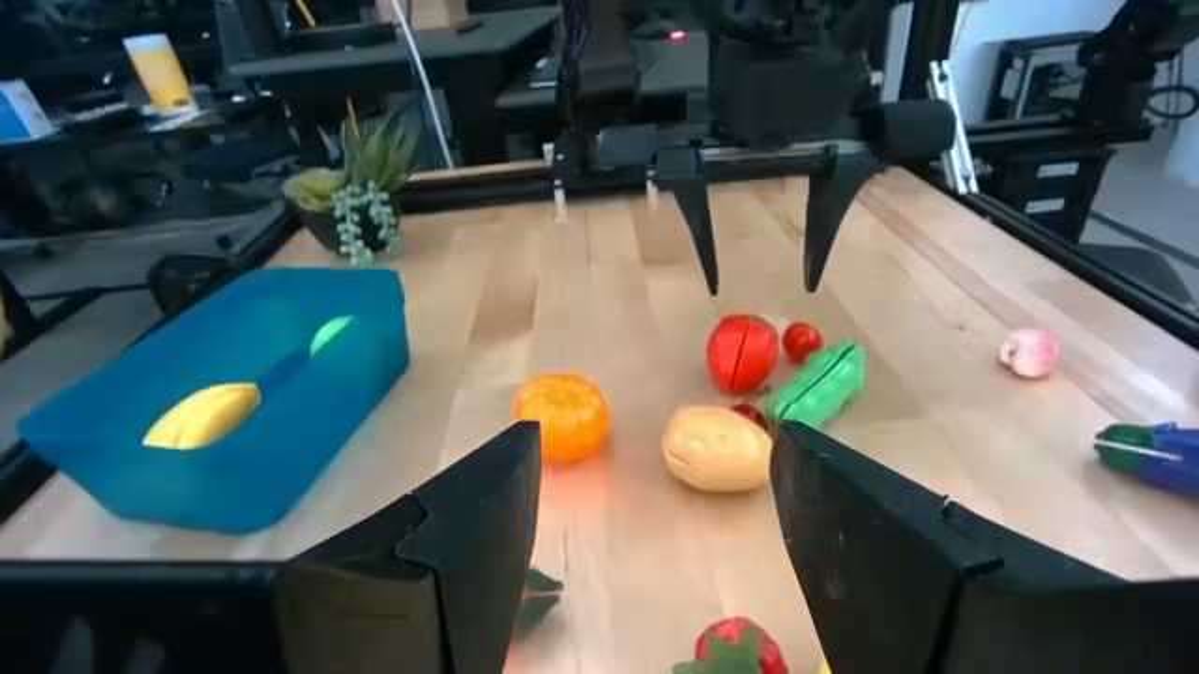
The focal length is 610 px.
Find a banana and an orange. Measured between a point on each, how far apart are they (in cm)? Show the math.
Banana: at (210, 412), depth: about 34.0 cm
Orange: at (559, 401), depth: about 32.3 cm
Offset in the image plane: about 19.9 cm
Depth offset = 34.0 - 32.3 = 1.7 cm
Total distance = sqrt(offset in the image plane^2 + depth offset^2) = sqrt(19.9^2 + 1.7^2) = 20.0 cm
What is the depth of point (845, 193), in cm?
32.6
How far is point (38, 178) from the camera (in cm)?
317.5
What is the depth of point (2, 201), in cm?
316.2
